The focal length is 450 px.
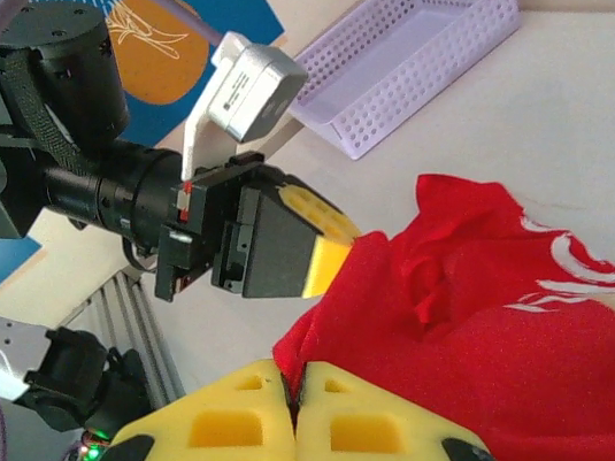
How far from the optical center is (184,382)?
0.538 metres

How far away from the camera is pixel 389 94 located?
0.600 m

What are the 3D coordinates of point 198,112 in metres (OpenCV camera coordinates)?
(-0.052, -0.056, 0.210)

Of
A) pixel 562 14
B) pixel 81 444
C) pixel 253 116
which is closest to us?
pixel 253 116

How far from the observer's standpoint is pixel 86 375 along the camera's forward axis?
18.11 inches

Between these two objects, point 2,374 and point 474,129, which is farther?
point 474,129

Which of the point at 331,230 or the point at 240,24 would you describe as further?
the point at 240,24

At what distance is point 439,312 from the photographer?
1.268 ft

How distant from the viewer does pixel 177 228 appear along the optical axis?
21.5cm

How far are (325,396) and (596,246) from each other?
39.8 cm

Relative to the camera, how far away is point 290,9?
2.467 feet

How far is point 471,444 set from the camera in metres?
0.063

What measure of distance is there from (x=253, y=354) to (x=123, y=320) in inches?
11.03

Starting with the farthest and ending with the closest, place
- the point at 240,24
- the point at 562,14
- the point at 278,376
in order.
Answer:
1. the point at 240,24
2. the point at 562,14
3. the point at 278,376

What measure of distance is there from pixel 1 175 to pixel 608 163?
1.622 ft

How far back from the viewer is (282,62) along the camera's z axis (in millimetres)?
209

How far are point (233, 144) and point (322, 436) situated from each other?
20.1 centimetres

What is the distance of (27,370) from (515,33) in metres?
0.730

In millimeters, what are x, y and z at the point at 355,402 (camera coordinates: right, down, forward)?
(8, 28, 74)

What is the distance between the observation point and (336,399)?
0.075 metres

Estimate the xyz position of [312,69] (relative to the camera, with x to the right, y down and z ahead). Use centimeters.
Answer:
(0.8, -28.4, 79.1)

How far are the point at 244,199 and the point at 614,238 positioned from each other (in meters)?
0.333

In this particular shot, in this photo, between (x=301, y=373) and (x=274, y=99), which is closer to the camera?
(x=301, y=373)
